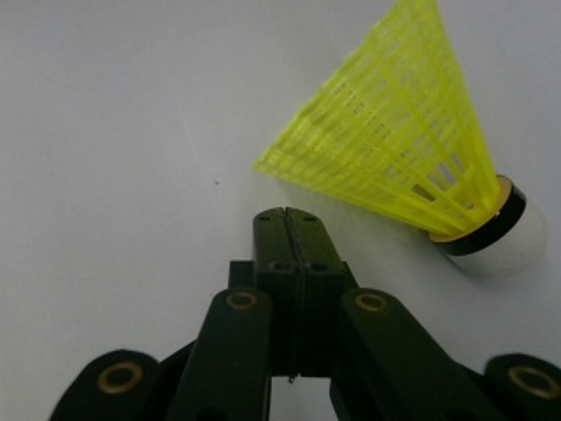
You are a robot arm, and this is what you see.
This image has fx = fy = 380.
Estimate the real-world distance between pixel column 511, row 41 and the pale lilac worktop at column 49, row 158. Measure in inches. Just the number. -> 6.9
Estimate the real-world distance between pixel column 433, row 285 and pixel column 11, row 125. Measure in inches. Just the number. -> 6.3
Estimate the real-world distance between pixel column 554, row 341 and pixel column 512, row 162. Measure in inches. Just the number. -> 2.3
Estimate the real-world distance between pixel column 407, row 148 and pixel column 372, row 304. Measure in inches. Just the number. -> 1.8
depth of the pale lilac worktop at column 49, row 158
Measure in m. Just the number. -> 0.130
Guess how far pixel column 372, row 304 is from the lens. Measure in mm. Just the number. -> 73
